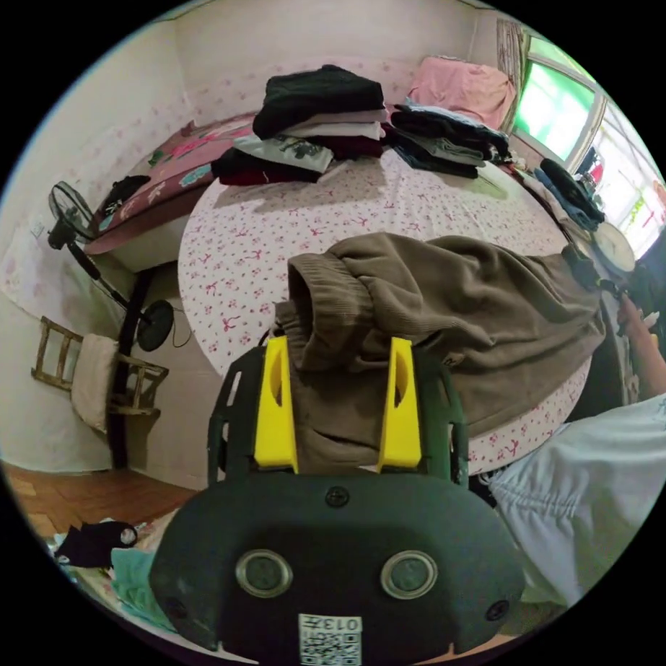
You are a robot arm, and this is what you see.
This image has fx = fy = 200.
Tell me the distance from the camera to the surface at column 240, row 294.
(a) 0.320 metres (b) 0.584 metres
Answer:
(a) 0.320 metres
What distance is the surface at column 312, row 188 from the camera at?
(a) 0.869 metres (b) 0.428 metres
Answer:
(b) 0.428 metres
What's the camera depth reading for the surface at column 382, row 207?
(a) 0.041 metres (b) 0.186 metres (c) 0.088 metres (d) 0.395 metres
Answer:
(d) 0.395 metres
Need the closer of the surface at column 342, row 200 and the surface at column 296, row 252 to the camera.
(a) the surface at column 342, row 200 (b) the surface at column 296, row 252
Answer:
(b) the surface at column 296, row 252
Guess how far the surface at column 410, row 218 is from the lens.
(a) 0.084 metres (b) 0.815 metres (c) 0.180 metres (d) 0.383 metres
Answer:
(d) 0.383 metres
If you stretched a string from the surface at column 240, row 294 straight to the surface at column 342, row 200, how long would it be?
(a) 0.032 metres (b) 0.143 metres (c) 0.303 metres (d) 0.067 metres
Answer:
(c) 0.303 metres
